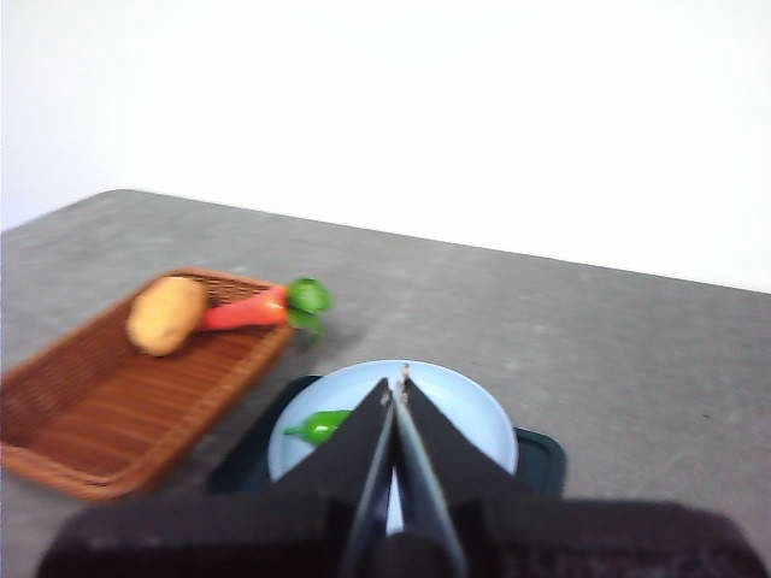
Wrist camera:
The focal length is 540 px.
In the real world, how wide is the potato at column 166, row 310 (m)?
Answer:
I'd estimate 0.085 m.
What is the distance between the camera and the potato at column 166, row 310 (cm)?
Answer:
Around 53.7 cm.
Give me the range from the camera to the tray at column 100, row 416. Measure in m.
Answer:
About 0.491 m from the camera.
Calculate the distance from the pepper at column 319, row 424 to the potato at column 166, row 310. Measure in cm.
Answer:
Roughly 20.4 cm.
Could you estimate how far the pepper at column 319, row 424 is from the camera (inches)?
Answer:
17.8 in.
